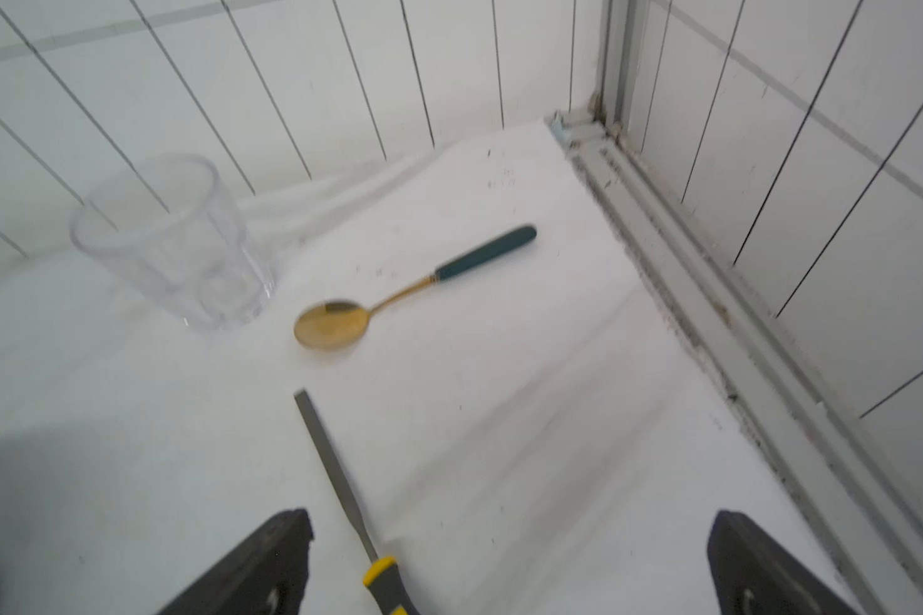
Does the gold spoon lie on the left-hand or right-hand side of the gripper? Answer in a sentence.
The gold spoon lies to the gripper's left.
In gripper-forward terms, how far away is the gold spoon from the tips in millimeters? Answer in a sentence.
The remaining forward travel before the fingers are even with the gold spoon is 185mm.
